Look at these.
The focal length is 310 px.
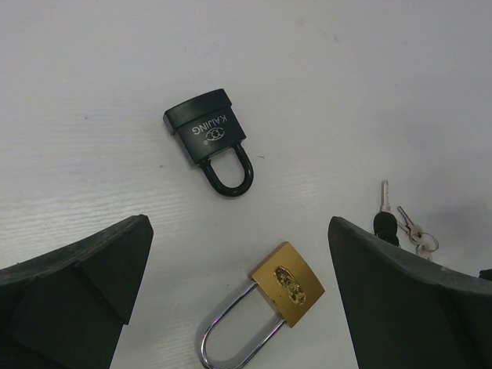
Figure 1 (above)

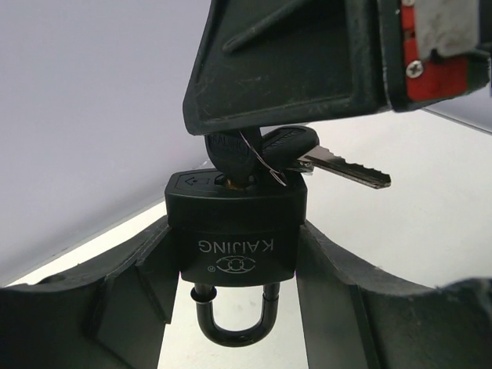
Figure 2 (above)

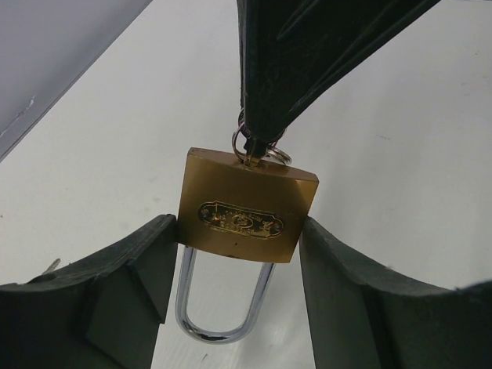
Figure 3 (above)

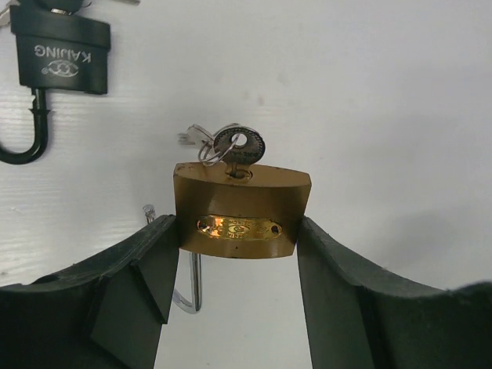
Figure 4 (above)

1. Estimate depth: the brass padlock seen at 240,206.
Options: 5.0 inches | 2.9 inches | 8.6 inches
5.0 inches
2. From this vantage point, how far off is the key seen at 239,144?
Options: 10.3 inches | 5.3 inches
5.3 inches
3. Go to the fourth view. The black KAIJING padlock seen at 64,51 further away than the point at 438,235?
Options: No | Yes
No
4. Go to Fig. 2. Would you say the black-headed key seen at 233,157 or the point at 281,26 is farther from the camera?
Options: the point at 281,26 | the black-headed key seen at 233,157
the black-headed key seen at 233,157
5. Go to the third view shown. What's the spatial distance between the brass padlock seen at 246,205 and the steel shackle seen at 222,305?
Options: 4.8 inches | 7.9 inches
7.9 inches
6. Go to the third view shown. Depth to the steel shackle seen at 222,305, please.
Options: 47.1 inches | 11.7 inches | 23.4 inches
11.7 inches
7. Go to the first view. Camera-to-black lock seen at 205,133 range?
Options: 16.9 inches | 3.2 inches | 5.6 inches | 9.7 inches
9.7 inches
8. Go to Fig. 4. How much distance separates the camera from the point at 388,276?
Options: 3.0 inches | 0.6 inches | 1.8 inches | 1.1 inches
3.0 inches
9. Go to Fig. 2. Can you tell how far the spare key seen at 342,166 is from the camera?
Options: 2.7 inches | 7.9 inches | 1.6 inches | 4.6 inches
4.6 inches
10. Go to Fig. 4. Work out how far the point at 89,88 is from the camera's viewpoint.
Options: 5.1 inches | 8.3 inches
8.3 inches
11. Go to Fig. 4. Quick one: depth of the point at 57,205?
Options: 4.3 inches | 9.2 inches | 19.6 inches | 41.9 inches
9.2 inches
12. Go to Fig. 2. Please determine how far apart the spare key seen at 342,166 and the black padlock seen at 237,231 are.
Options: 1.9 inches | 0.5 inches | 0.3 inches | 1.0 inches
1.9 inches
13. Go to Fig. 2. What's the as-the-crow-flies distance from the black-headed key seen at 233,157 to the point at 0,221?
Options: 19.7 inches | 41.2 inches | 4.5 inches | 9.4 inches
19.7 inches
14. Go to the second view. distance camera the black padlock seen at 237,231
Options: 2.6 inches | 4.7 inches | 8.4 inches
4.7 inches
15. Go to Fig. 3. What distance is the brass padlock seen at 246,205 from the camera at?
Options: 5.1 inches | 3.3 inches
5.1 inches
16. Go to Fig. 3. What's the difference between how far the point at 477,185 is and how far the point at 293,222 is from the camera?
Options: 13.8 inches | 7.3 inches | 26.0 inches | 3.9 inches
7.3 inches
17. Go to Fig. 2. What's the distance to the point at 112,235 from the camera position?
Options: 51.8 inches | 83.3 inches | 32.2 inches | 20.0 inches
20.0 inches
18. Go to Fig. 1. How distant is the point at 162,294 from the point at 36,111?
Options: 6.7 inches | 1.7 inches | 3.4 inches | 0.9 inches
6.7 inches
